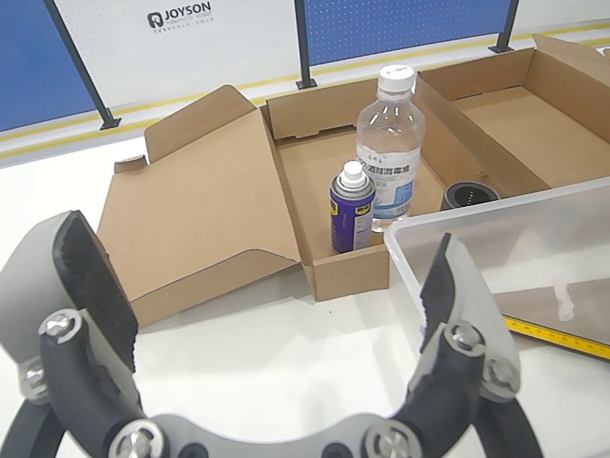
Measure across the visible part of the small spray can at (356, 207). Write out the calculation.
Physical size ≈ 4.0 cm
Edges: (330, 207), (372, 207)
Size in pixels = 372 - 330 = 42 px
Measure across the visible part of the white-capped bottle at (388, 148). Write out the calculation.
Physical size ≈ 5.8 cm
Edges: (357, 148), (419, 148)
Size in pixels = 419 - 357 = 62 px
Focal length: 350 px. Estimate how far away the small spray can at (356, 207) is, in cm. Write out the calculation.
Depth = focal length · physical size / size in pixels = 350 · 4.0 / 42 = 33.3 cm
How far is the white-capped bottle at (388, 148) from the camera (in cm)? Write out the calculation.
Depth = focal length · physical size / size in pixels = 350 · 5.8 / 62 = 32.7 cm
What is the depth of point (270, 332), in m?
0.348
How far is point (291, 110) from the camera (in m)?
0.540
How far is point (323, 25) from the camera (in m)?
2.282
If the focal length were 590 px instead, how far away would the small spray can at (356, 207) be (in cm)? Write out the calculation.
Depth = focal length · physical size / size in pixels = 590 · 4.0 / 42 = 56.2 cm
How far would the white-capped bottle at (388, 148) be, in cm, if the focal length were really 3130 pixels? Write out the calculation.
Depth = focal length · physical size / size in pixels = 3130 · 5.8 / 62 = 292.8 cm
